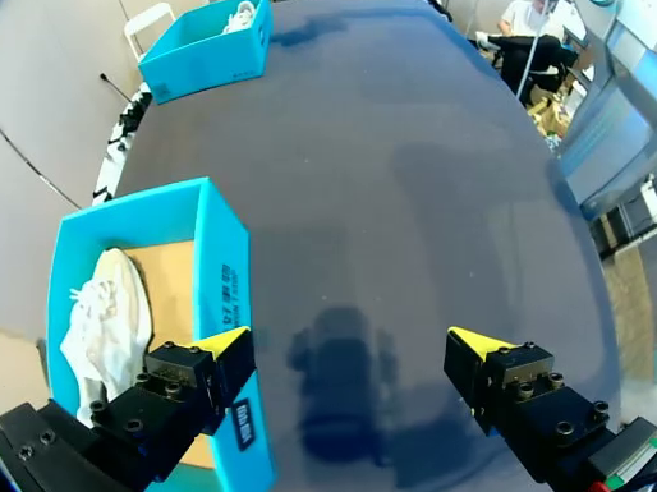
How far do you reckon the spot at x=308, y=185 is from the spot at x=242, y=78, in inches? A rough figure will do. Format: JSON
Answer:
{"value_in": 15}
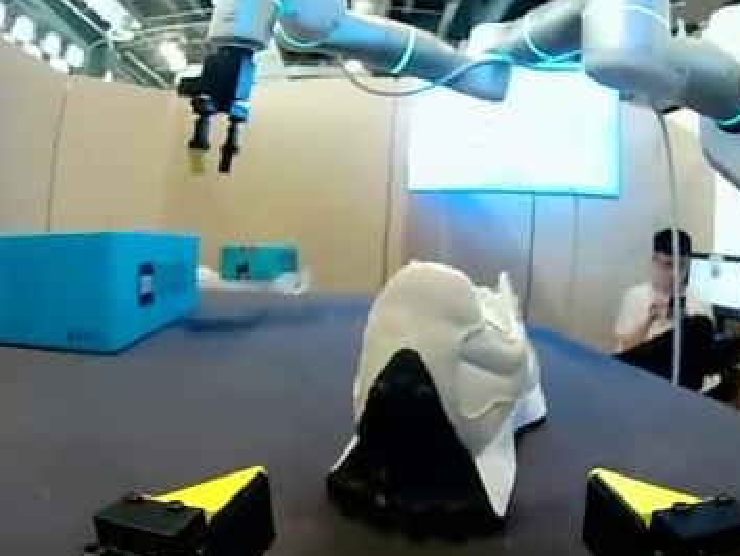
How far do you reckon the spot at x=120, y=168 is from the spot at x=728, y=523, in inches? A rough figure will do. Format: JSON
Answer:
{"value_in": 117}
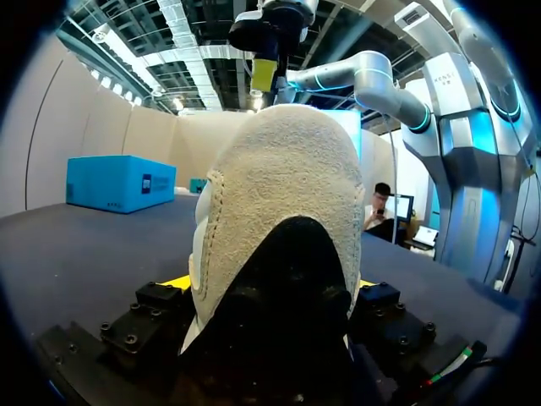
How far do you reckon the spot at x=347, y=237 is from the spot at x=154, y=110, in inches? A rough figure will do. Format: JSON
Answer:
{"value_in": 118}
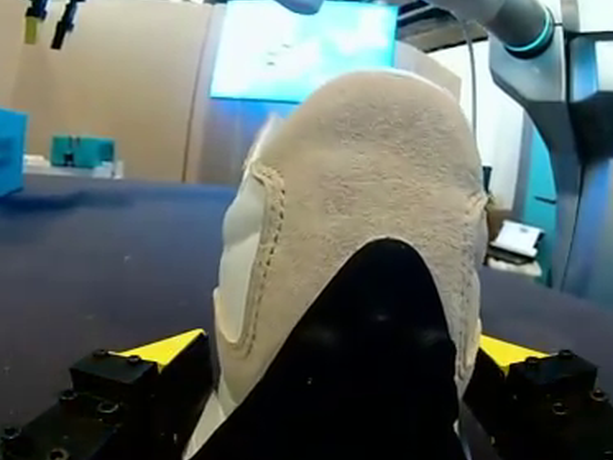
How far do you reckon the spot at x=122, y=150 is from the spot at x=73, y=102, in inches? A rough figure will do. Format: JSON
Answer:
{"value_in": 21}
